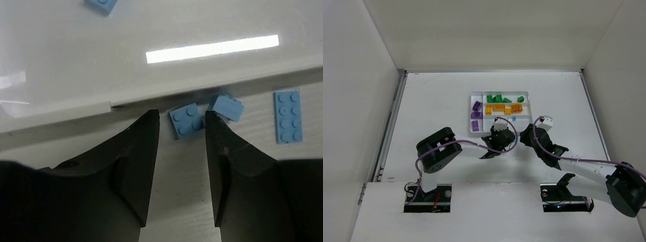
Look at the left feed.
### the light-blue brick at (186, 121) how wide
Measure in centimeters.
1.7

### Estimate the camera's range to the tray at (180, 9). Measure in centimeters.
15.5

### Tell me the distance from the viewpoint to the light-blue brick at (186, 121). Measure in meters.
0.147

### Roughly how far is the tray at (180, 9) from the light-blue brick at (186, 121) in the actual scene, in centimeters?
6.5

